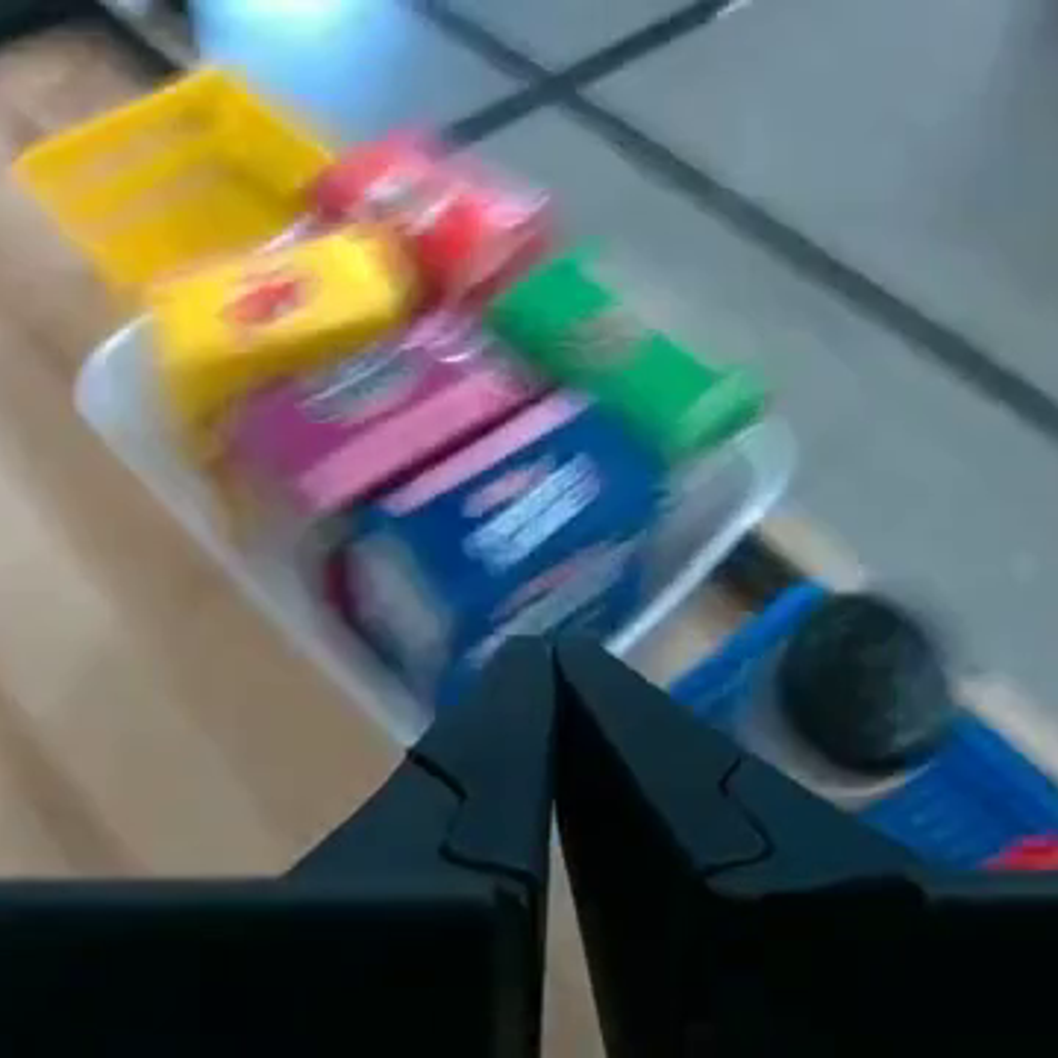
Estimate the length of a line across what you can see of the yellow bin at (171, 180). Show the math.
Physical size ≈ 11.2 cm
Edge pixels: (65, 231), (301, 124)
Apparent size = √((301 - 65)² + (231 - 124)²) = 259 px
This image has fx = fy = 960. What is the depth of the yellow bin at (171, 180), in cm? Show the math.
Distance = focal length × physical size / apparent size = 960 × 11.2 / 259 = 41.5 cm
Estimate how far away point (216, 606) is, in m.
0.36
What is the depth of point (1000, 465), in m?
1.45
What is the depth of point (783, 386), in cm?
152.7
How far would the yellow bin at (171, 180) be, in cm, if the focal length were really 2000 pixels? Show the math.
Distance = focal length × physical size / apparent size = 2000 × 11.2 / 259 = 86.5 cm
